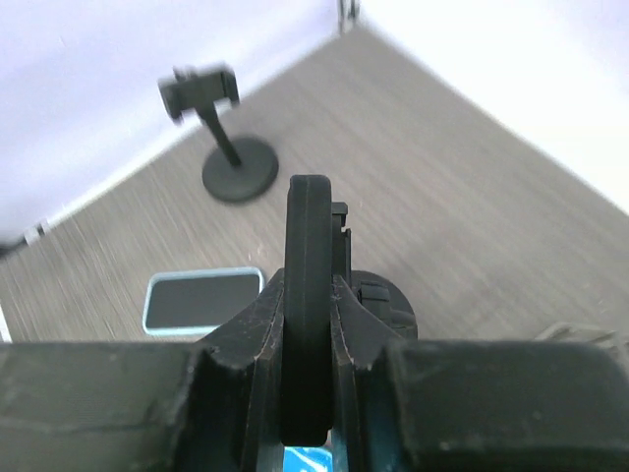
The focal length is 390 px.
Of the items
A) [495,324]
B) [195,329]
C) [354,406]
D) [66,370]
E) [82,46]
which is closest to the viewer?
[66,370]

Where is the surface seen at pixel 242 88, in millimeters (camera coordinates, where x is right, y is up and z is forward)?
(-122, 244, 636)

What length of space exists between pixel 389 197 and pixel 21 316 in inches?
20.60

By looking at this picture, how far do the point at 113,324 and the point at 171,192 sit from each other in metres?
0.198

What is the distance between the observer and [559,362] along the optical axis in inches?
1.30

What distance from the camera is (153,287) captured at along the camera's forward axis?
1.616ft

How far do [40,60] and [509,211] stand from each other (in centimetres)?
61.4

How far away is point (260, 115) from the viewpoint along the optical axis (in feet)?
1.976

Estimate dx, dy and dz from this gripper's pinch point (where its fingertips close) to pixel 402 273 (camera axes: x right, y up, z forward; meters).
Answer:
(0.106, -0.028, 0.311)

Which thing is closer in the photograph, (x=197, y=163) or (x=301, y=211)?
(x=301, y=211)

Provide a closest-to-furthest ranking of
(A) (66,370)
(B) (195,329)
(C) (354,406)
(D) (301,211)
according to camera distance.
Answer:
(A) (66,370) → (C) (354,406) → (D) (301,211) → (B) (195,329)

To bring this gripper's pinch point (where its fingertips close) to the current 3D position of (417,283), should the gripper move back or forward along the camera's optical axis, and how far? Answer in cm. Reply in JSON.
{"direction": "forward", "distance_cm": 30.3}

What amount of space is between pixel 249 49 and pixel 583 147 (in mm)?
527

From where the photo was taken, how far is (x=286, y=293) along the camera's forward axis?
9.4 cm

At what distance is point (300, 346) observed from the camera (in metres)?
0.088

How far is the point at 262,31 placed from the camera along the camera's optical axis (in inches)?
25.28

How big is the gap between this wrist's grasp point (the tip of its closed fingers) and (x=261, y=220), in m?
0.380

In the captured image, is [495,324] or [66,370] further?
[495,324]

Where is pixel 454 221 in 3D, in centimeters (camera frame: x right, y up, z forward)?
(17.2, 1.7, 47.8)

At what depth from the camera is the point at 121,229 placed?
552 millimetres

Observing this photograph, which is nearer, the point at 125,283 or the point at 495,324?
the point at 495,324

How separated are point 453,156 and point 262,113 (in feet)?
0.967

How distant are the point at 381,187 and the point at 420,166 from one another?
0.197ft

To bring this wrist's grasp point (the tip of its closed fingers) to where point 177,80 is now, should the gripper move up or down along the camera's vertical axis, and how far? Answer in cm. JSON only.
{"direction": "up", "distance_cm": 17.1}

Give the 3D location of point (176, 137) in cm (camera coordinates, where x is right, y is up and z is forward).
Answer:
(-22.7, 16.0, 62.5)

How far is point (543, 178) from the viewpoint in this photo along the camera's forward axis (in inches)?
19.04

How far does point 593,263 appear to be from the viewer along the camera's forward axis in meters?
0.431
